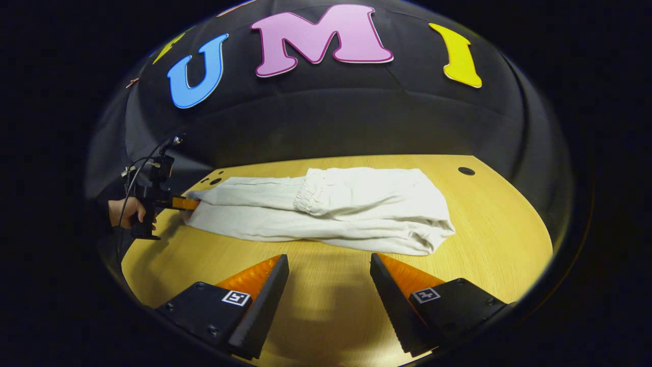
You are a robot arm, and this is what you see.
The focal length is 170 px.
Range to pixel <428, 105> in inches? -> ~13.3 inches
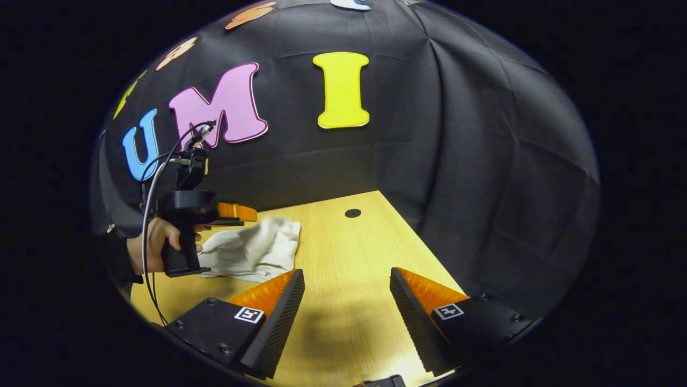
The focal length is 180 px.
Range to pixel <351, 208> in inches? -> ~22.8 inches
